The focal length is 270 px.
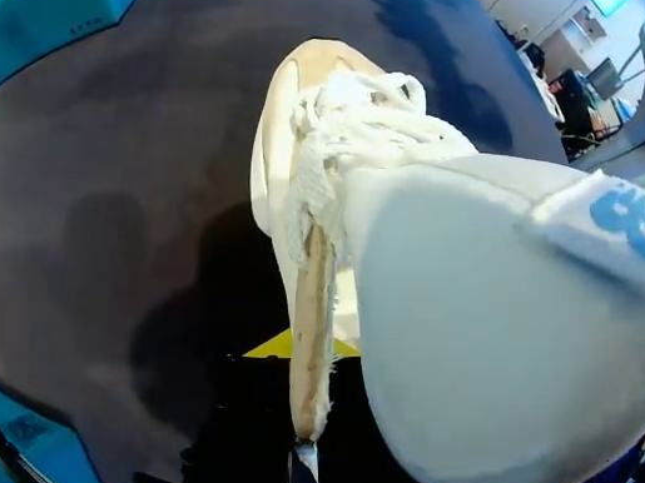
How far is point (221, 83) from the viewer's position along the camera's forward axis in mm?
168

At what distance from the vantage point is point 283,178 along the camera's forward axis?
0.351ft

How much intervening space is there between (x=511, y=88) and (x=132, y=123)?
0.458 meters

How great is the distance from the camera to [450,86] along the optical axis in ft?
0.731

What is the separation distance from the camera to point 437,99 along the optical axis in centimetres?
21.3

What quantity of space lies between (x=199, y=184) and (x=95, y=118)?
126 millimetres

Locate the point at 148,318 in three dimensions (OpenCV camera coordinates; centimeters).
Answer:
(-10.8, 5.0, 13.6)

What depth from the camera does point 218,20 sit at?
6.98 inches

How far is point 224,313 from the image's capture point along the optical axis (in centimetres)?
14.8

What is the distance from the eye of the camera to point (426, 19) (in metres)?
0.245

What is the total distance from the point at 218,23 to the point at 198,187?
0.589 feet

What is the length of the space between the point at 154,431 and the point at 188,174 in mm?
185

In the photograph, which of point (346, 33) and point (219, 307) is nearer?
point (219, 307)

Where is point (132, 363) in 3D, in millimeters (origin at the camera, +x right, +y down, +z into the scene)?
(-123, 83, 127)

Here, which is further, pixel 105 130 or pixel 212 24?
pixel 212 24

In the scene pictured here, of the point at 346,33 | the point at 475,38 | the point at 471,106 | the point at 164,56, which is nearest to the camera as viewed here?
the point at 164,56

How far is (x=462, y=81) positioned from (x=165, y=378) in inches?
15.28

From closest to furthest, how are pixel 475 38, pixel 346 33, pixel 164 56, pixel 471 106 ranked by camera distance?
pixel 164 56 < pixel 346 33 < pixel 471 106 < pixel 475 38

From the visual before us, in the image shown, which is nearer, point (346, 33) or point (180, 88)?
point (180, 88)

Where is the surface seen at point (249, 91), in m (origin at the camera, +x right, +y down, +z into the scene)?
(-0.054, -0.113, 0.172)

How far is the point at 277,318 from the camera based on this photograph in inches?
6.10

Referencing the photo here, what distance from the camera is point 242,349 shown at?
148 mm

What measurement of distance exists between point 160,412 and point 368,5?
0.449m
